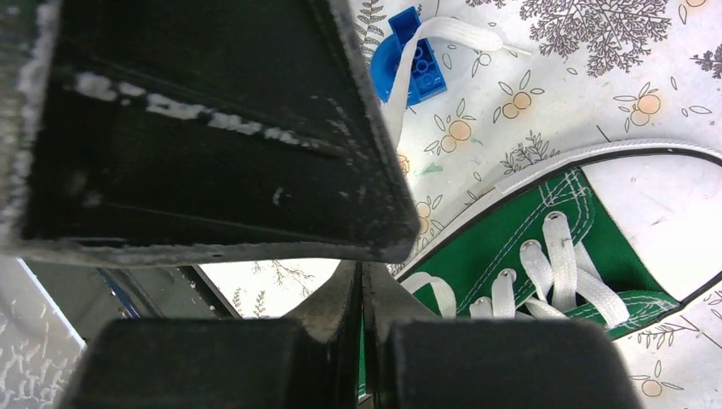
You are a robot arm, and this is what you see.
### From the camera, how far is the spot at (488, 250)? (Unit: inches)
approximately 7.2 inches

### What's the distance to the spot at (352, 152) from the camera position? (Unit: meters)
approximately 0.081 meters

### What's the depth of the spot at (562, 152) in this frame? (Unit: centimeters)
approximately 20.0 centimeters

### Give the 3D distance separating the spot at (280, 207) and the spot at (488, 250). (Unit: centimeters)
approximately 13.3 centimeters

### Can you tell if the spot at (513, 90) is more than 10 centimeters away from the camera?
yes

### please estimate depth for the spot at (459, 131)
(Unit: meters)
approximately 0.215 meters

